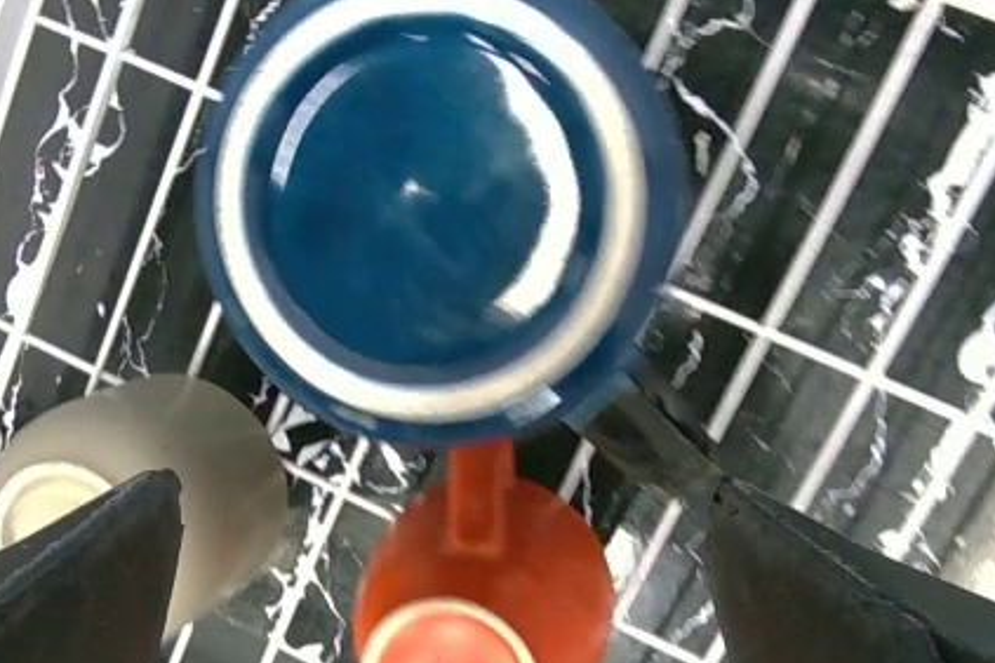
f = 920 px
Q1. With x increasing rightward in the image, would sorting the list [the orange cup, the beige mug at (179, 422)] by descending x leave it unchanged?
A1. Yes

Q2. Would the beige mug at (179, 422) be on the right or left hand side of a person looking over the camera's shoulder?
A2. Left

